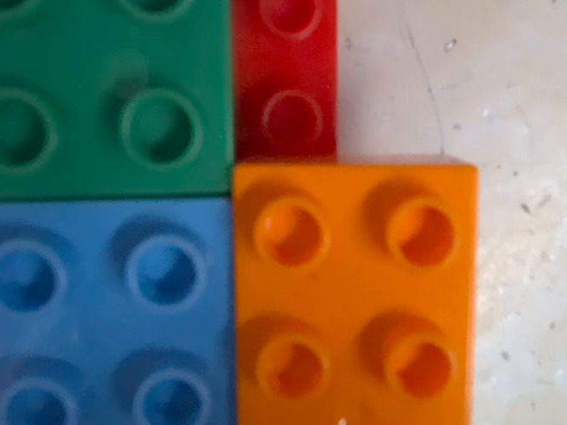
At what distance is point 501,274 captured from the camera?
11.9 centimetres

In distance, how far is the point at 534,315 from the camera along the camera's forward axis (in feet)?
0.397

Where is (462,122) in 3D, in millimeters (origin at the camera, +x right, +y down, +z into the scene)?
(36, -17, 112)

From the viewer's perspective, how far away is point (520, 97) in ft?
0.367

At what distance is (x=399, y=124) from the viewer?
112mm

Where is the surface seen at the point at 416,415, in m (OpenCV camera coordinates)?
(0.018, 0.025, 0.075)

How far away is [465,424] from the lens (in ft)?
0.247

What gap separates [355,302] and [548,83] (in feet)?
0.225

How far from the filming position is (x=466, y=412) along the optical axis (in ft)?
0.246

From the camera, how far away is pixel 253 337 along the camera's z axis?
0.243 ft

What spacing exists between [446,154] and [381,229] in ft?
0.158

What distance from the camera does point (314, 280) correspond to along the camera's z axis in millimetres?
73

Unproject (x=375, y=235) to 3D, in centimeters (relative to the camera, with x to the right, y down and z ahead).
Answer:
(1.2, 0.3, 7.2)

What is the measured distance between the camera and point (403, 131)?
0.112 meters
